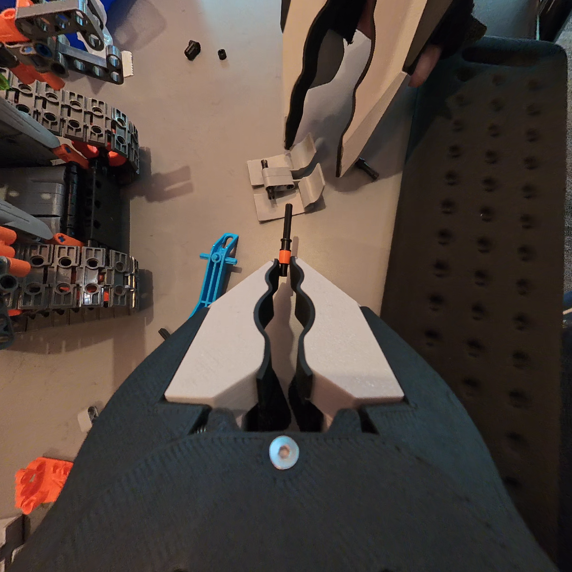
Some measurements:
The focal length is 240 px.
which is deeper the point at (143,179) or the point at (494,294)
(A) the point at (143,179) (B) the point at (494,294)
A

Which sits closer to the camera, the point at (116,275) or the point at (338,126), in this frame?
(A) the point at (116,275) (B) the point at (338,126)
A

Compute the norm of the vector from the black axle at (286,229) to the point at (116,275).
(A) 115 millimeters (B) 191 millimeters
A

So how far away from us is the black axle at (286,229) in this picture?
(A) 402 millimeters (B) 246 millimeters (C) 655 millimeters (D) 151 millimeters
D

